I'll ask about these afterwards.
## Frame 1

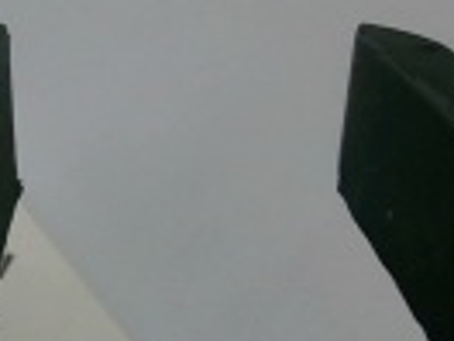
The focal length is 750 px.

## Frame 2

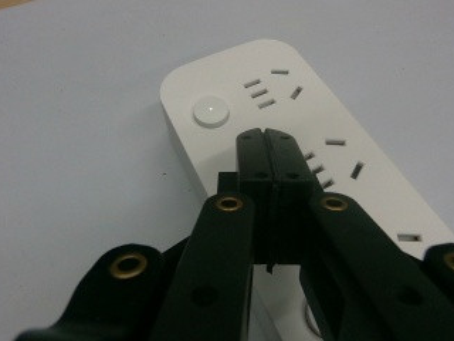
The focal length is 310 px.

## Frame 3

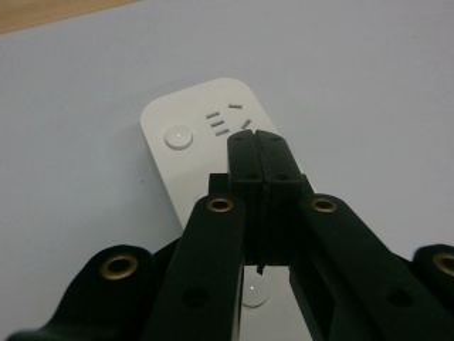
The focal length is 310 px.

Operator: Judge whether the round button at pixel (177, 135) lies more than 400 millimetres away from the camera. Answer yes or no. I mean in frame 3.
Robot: no
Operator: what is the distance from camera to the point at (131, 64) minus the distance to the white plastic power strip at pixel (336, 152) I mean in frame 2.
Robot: 75 millimetres
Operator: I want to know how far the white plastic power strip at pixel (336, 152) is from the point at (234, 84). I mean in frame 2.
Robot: 53 millimetres
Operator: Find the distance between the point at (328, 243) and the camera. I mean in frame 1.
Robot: 252 millimetres
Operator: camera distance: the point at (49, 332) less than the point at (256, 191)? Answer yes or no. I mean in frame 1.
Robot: yes
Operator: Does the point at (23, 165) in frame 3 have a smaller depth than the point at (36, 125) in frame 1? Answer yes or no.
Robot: yes
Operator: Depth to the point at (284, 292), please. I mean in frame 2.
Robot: 84 millimetres
